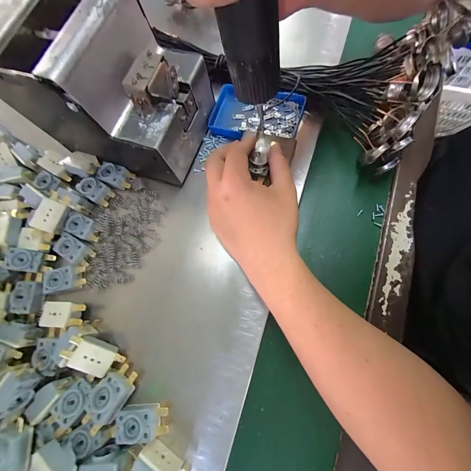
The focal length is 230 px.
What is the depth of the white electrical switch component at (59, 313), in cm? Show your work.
Opposite edges: (39, 318), (82, 320)
Actual span ~ 4.8 cm
Span in pixels = sqrt((82 - 39)**2 + (320 - 318)**2) = 43 px
Depth = focal length * actual span / span in pixels = 230 * 4.8 / 43 = 25.7 cm
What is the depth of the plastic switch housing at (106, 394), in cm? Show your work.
Opposite edges: (127, 364), (83, 424)
Actual span ~ 7.4 cm
Span in pixels = sqrt((127 - 83)**2 + (424 - 364)**2) = 74 px
Depth = focal length * actual span / span in pixels = 230 * 7.4 / 74 = 23.0 cm
